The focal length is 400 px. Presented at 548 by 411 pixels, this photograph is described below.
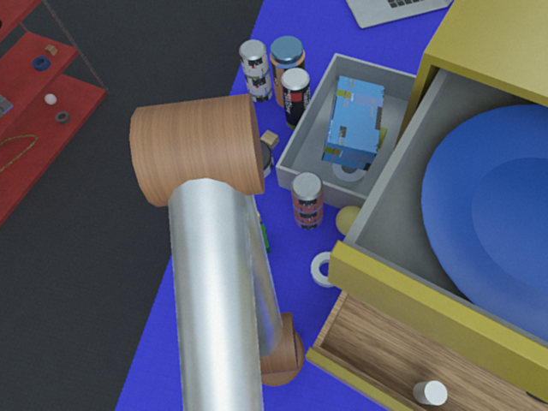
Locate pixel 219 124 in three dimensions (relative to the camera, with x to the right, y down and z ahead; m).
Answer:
(-0.035, -0.053, 0.264)

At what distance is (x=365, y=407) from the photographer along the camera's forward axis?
0.621 m

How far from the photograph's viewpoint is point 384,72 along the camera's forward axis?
0.816 m

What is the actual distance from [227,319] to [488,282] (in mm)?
209

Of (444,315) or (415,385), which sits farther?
(415,385)

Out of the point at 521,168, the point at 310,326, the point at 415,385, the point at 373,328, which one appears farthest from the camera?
the point at 310,326

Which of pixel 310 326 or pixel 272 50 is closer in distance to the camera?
pixel 310 326

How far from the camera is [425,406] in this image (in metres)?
0.524

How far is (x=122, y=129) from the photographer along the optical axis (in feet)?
5.615

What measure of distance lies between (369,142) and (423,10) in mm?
483

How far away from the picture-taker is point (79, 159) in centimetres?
166.6

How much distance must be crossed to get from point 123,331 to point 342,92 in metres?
1.070

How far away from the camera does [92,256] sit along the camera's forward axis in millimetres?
1477

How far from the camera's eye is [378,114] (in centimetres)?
73.2

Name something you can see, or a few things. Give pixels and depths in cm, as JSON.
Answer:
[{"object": "box", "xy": [354, 124], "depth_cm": 71.6}, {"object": "cylinder", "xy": [430, 393], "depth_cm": 47.2}, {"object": "can", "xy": [294, 95], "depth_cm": 75.1}]

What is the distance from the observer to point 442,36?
13.12 inches

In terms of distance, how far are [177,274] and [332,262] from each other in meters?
0.109

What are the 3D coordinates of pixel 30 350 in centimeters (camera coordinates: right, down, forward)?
(-79.5, 47.4, 135.5)
